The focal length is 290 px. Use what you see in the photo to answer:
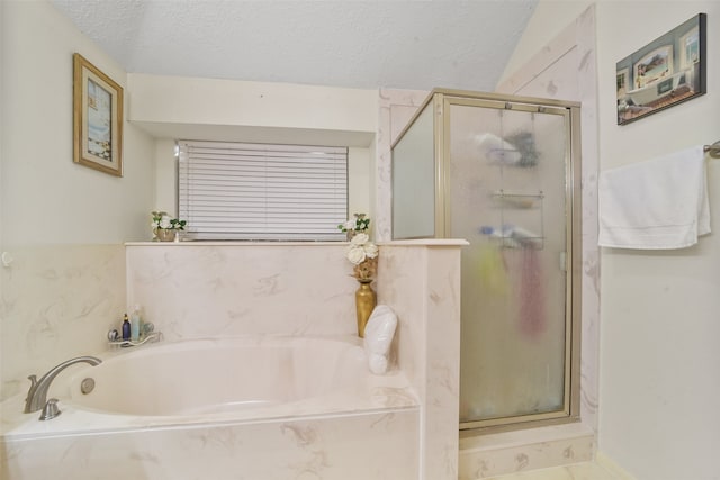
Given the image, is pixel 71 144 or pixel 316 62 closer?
pixel 71 144

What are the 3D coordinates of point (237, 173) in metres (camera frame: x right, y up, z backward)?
(-0.92, 0.50, -2.22)

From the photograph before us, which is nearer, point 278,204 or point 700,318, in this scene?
point 700,318

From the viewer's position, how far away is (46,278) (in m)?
1.27

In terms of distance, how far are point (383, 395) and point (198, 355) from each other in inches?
46.3

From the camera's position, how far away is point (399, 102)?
207cm

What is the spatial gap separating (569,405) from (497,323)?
568mm

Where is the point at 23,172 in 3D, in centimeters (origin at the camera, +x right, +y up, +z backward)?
(-134, 27, -117)

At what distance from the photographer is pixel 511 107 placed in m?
1.45

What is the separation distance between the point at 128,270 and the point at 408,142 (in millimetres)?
1891

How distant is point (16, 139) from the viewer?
1.15 meters

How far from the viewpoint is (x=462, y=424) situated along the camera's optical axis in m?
1.43

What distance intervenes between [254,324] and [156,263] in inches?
28.0

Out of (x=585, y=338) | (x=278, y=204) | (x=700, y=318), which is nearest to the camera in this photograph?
(x=700, y=318)

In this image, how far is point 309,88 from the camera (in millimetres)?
1969

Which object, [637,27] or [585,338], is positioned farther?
[585,338]

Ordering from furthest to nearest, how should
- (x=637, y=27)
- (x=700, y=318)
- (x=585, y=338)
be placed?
(x=585, y=338) → (x=637, y=27) → (x=700, y=318)

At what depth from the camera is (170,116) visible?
185 cm

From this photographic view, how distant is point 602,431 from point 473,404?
23.1 inches

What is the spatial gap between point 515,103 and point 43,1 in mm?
2150

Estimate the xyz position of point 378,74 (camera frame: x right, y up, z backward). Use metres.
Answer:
(0.12, 1.10, -1.95)

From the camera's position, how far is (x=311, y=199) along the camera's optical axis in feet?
7.52

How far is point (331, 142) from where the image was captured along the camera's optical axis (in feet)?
7.29
